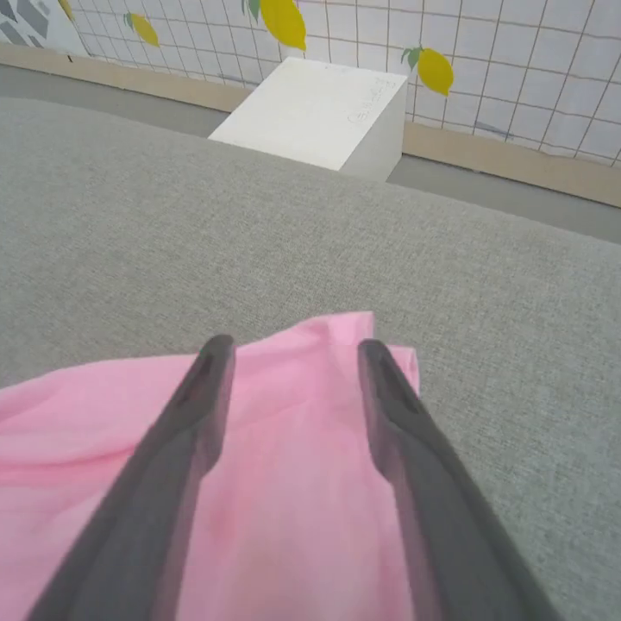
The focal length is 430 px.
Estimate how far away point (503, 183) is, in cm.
63.6
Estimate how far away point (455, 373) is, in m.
0.144
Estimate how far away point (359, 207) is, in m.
0.201
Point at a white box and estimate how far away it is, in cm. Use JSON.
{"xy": [318, 117], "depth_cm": 58.6}
